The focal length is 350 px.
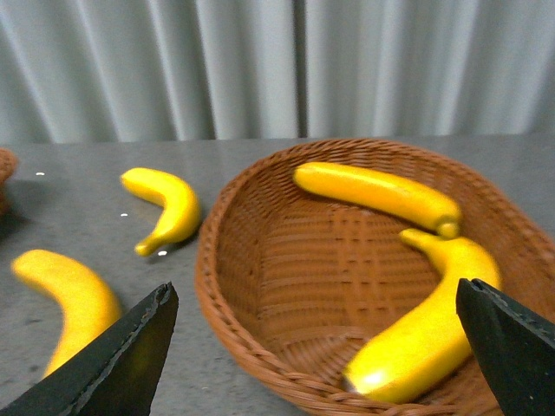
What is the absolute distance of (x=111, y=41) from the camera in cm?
57.0

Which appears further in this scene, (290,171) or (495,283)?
(290,171)

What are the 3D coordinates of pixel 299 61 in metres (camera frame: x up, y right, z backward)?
(0.254, 0.036, -0.577)

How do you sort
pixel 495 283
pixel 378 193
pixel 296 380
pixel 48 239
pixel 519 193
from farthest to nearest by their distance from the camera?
pixel 519 193
pixel 48 239
pixel 378 193
pixel 495 283
pixel 296 380

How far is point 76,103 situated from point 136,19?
208mm

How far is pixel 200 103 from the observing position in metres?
0.657

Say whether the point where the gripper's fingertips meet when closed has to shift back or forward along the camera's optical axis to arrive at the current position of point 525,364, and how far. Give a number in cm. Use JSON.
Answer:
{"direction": "back", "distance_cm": 2.3}

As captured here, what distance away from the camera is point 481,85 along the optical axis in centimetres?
58.4

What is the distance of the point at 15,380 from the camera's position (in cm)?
24.6

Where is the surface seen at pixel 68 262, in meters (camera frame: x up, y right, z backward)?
(-0.045, -0.190, -0.310)

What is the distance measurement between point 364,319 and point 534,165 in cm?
40.9

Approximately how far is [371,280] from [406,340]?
9.7 cm

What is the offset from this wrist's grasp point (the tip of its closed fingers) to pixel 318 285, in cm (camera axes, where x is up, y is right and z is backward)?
(-4.0, 2.7, -19.5)

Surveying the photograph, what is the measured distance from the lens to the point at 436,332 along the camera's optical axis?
205 mm

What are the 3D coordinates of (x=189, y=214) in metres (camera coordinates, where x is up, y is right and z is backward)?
(-0.003, -0.095, -0.369)

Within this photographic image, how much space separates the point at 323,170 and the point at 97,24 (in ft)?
1.496

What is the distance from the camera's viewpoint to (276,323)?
0.866 ft

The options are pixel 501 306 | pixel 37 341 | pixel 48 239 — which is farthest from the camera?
pixel 48 239

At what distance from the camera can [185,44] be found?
22.99 inches

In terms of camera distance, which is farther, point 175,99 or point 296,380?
point 175,99

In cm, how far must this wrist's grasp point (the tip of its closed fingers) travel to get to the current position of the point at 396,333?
13.5

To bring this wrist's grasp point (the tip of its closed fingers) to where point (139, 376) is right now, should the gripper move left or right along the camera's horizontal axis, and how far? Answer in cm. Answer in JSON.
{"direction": "left", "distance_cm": 4.0}

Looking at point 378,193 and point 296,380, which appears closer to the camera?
point 296,380

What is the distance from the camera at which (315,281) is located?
30.0 centimetres

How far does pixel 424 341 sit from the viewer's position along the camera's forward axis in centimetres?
20.0

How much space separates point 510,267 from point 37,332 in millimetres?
379

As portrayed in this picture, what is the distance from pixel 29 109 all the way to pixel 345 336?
764 mm
